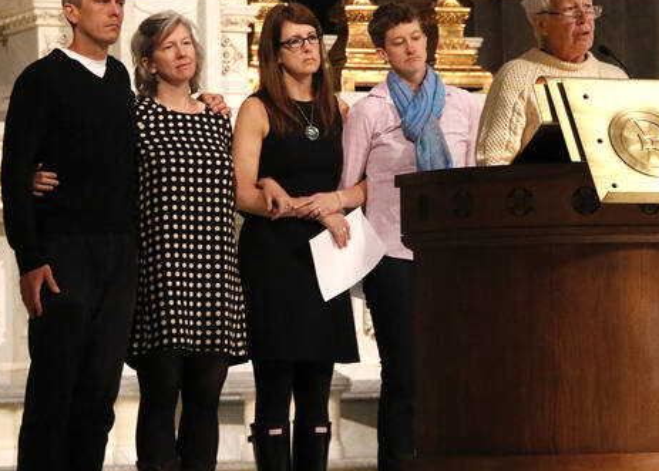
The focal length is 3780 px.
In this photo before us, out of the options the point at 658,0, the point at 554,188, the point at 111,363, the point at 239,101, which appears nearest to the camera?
the point at 554,188

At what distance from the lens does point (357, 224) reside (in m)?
9.64

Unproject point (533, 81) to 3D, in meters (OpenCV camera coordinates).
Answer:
(0.46, -0.34, 8.45)

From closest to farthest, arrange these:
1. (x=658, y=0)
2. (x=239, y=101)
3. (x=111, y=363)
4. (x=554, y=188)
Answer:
(x=554, y=188), (x=111, y=363), (x=239, y=101), (x=658, y=0)

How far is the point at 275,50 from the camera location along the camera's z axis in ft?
31.8

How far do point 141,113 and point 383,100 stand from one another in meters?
0.78

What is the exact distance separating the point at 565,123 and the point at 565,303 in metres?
0.39

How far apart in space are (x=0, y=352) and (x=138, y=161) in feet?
18.4

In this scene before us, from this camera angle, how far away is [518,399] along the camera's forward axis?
25.8 ft

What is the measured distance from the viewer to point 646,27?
22.6m

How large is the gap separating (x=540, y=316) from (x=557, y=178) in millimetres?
302

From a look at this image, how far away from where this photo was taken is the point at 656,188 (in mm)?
7691

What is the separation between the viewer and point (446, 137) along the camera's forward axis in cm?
1006

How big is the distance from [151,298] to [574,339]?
1.83m

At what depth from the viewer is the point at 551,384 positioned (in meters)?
7.80

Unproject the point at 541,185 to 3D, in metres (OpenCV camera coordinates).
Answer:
(0.43, -0.10, 7.73)

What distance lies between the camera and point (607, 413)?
7823mm

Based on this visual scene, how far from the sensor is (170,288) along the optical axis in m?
9.32

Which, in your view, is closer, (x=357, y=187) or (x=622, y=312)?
(x=622, y=312)

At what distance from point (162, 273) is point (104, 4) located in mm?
683

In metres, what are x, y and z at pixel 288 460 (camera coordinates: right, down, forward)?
(-0.10, 0.57, 9.60)

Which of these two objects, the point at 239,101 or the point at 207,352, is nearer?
the point at 207,352

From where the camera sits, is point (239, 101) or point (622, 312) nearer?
point (622, 312)
